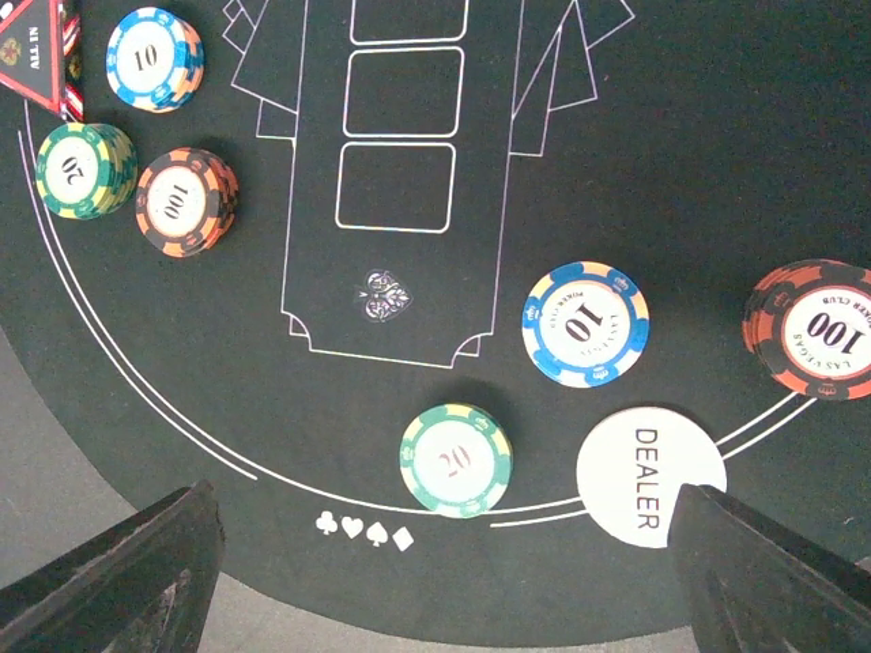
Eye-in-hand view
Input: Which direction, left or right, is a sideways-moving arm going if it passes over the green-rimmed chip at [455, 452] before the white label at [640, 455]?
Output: Right.
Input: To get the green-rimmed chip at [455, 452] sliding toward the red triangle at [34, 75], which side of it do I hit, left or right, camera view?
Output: Right.
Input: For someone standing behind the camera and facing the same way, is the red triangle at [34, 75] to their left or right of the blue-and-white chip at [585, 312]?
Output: Left.
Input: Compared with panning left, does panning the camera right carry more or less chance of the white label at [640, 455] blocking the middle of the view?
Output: More.
